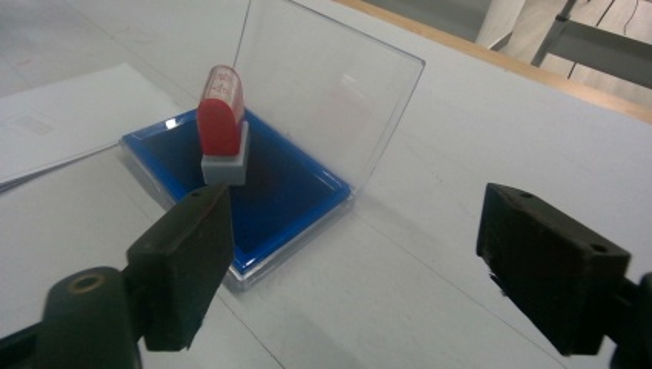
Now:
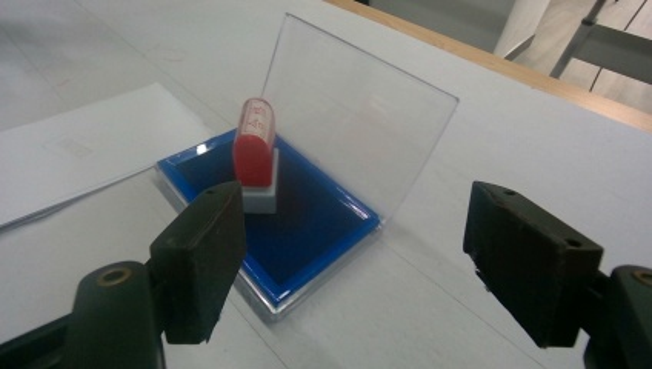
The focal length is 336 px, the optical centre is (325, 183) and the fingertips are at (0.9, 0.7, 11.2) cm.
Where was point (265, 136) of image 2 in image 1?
[230, 102]
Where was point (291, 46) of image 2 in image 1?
[261, 18]
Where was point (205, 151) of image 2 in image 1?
[173, 126]
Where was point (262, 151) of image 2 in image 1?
[227, 117]
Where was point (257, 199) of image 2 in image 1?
[224, 169]
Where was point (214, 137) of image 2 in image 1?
[184, 113]
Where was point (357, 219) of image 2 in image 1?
[328, 190]
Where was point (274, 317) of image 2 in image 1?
[241, 286]
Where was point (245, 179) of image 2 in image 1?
[210, 147]
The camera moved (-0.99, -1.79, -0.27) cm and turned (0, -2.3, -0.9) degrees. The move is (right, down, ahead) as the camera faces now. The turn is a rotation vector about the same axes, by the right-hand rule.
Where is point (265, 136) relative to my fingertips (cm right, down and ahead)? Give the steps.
Same point in image 1: (230, 102)
Lens distortion: small
Without the rotation = (230, 102) rotated by (0, 2.3, 0.9) degrees = (246, 101)
Parallax in y = 101 - 136 = -35 px
Pixels from centre = 101 - 183 = -82 px
Depth = (focal length · move down - pixels from centre · move ahead) / parallax = (336 · (-1.79) - (-82) · (-0.27)) / (-35) = (-601.44 - 22.14) / (-35) = -623.58 / (-35) = 17.8 cm
Right of the camera = (x - centre x) · depth / focal length = (265 - 325) · 17.8 / 336 = -3.2 cm
Down from the camera = (y - centre y) · depth / focal length = (136 - 183) · 17.8 / 336 = -2.5 cm
From the fingertips = (right, down, depth) - fingertips = (-3.2, -2.5, 17.8) - (0.9, 0.7, 11.2) = (-4.1, -3.2, 6.6) cm
Would closing now pinch that exact spot? no
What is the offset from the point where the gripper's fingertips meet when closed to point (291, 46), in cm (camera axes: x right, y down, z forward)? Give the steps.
Same point in image 1: (261, 18)
Lens distortion: small
Without the rotation = (261, 18) rotated by (0, 2.3, 0.9) degrees = (277, 18)
Parallax in y = 18 - 46 = -28 px
Pixels from centre = 18 - 183 = -165 px
Depth = (focal length · move down - pixels from centre · move ahead) / parallax = (336 · (-1.79) - (-165) · (-0.27)) / (-28) = (-601.44 - 44.55) / (-28) = -645.99 / (-28) = 23.1 cm
Right of the camera = (x - centre x) · depth / focal length = (291 - 325) · 23.1 / 336 = -2.3 cm
Down from the camera = (y - centre y) · depth / focal length = (46 - 183) · 23.1 / 336 = -9.4 cm
From the fingertips = (right, down, depth) - fingertips = (-2.3, -9.4, 23.1) - (0.9, 0.7, 11.2) = (-3.2, -10.1, 11.9) cm
Would closing now pinch that exact spot? no
